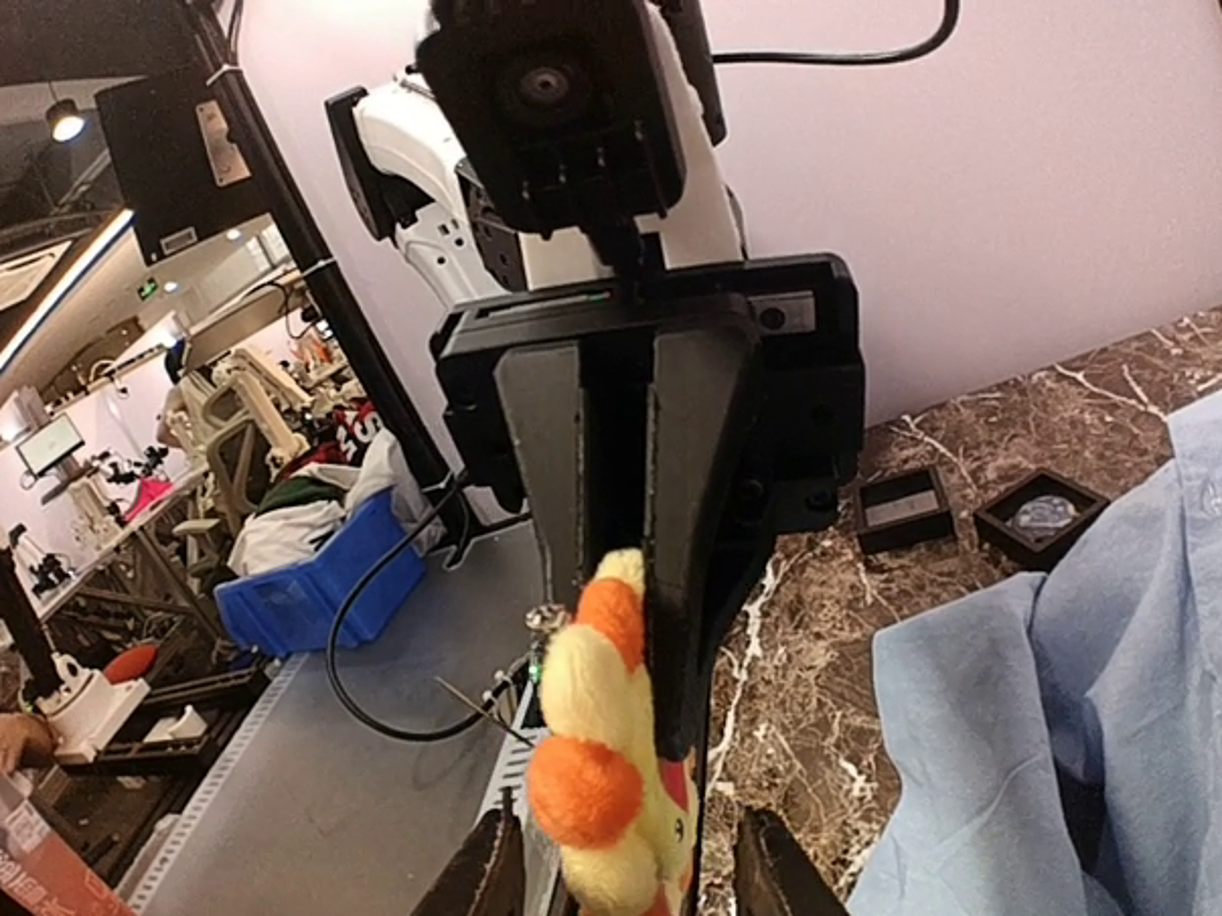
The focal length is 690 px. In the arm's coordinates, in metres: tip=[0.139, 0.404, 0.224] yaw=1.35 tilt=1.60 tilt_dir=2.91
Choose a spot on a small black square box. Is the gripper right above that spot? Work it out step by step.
Small black square box: at (1038, 552)
Where the gripper would land: (633, 839)
Error right in the image ≈ 0.190 m
Error up in the image ≈ 0.258 m
Image right, in the arm's axes = (cos(yaw), sin(yaw)) = (cos(1.35), sin(1.35)) = (0.219, 0.976)
Image up, in the arm's axes = (-sin(yaw), cos(yaw)) = (-0.976, 0.219)
Move = error right · image right + error up · image up = 0.190 · (0.219, 0.976) + 0.258 · (-0.976, 0.219) = (-0.210, 0.242) m
New position = tip + move = (0.139, 0.404) + (-0.210, 0.242) = (-0.071, 0.646) m
Distance to move = √((-0.210)² + 0.242²) = 0.320 m
Lined up (within 0.02 m)? 0.320 ≥ 0.02, so no
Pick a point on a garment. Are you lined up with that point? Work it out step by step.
Garment: at (1137, 669)
Where the gripper would land: (633, 839)
Error right in the image ≈ 0.144 m
Error up in the image ≈ 0.085 m
Image right, in the arm's axes = (cos(yaw), sin(yaw)) = (cos(1.35), sin(1.35)) = (0.219, 0.976)
Image up, in the arm's axes = (-sin(yaw), cos(yaw)) = (-0.976, 0.219)
Move = error right · image right + error up · image up = 0.144 · (0.219, 0.976) + 0.085 · (-0.976, 0.219) = (-0.051, 0.159) m
New position = tip + move = (0.139, 0.404) + (-0.051, 0.159) = (0.088, 0.563) m
Distance to move = √((-0.051)² + 0.159²) = 0.167 m
Lined up (within 0.02 m)? 0.167 ≥ 0.02, so no
